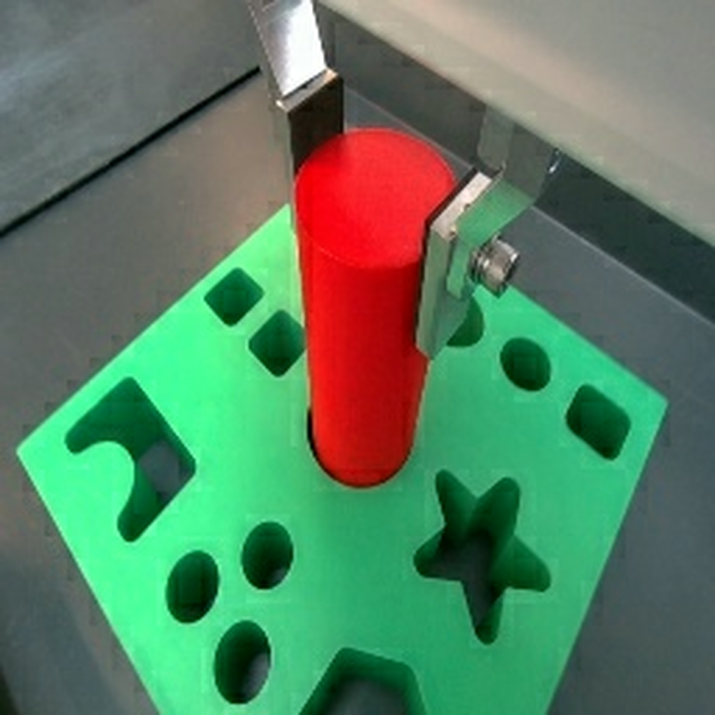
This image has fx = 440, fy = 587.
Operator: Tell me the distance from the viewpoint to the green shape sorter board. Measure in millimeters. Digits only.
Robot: 243
